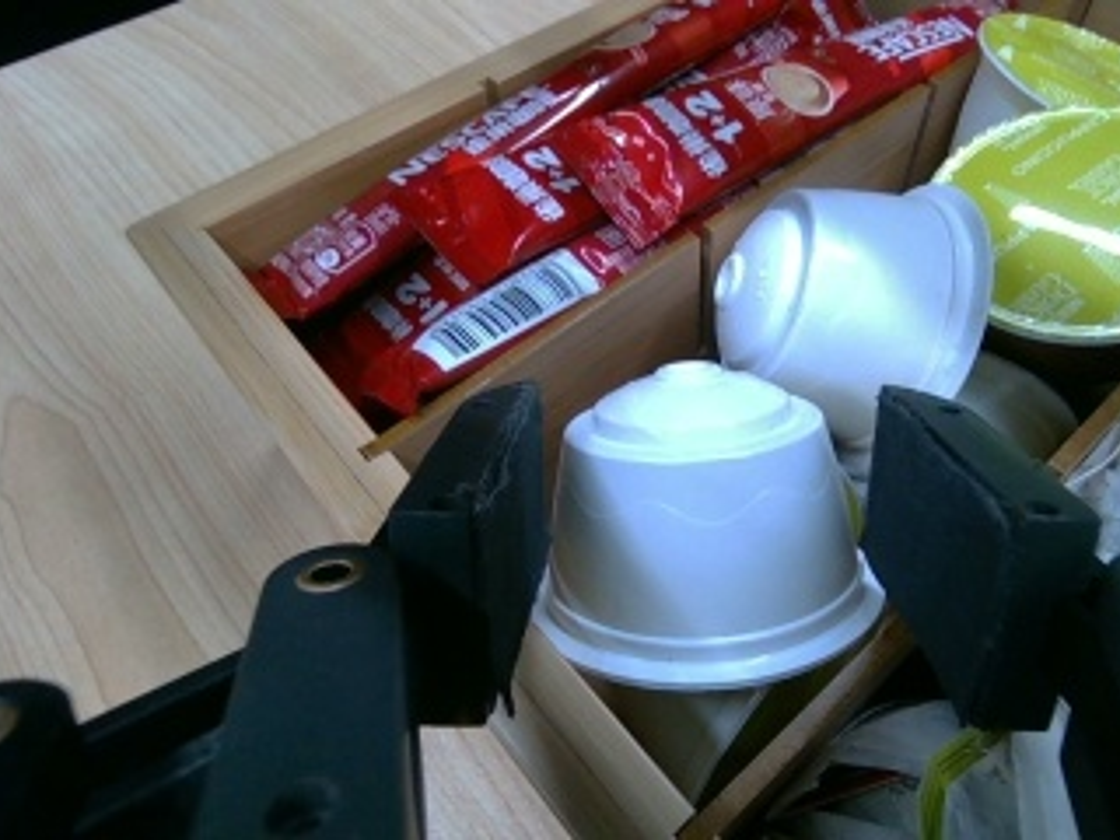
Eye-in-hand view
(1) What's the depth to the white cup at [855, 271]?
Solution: 121 millimeters
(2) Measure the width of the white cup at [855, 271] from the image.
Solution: 44 millimeters
